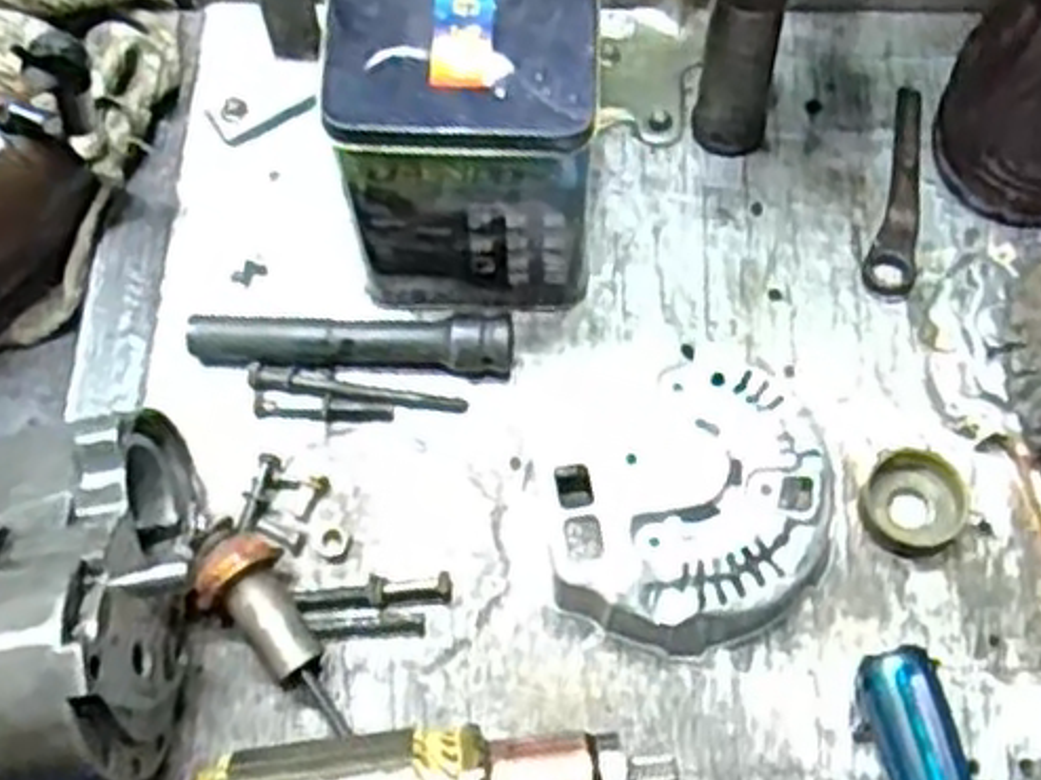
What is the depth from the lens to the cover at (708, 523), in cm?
49.6
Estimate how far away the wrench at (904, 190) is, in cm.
57.0
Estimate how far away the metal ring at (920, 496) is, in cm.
50.9
